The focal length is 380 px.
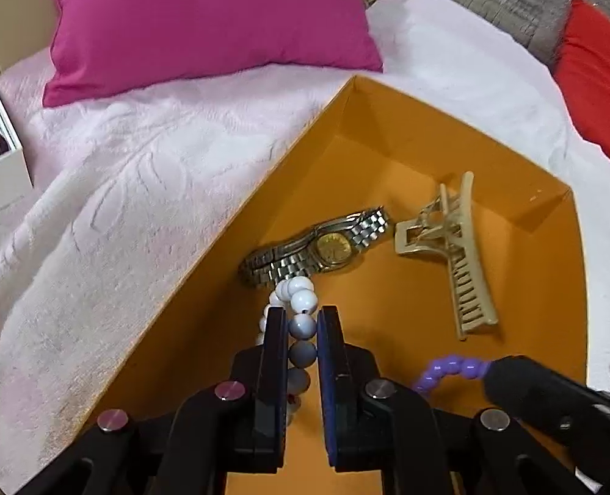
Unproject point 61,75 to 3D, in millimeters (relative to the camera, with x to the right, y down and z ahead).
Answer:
(-212, -146, 251)

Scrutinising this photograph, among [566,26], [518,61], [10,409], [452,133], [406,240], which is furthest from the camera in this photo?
[566,26]

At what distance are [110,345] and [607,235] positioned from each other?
51.2 centimetres

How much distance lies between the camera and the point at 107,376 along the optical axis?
0.546 ft

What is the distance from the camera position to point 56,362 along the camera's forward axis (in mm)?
162

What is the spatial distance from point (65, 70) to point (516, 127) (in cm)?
55.0

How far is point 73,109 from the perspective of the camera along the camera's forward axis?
25.9 centimetres

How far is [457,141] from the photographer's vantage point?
0.26 meters

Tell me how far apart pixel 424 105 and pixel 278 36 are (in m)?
0.17

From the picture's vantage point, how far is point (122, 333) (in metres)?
0.18

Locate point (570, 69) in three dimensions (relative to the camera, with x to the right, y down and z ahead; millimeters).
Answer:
(619, -396, 633)

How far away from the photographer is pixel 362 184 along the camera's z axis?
0.900ft

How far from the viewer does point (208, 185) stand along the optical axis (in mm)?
250

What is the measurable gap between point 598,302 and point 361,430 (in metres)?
0.34

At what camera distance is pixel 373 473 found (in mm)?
160

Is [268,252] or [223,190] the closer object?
[268,252]

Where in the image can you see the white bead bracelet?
[297, 294]

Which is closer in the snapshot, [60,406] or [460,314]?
[60,406]
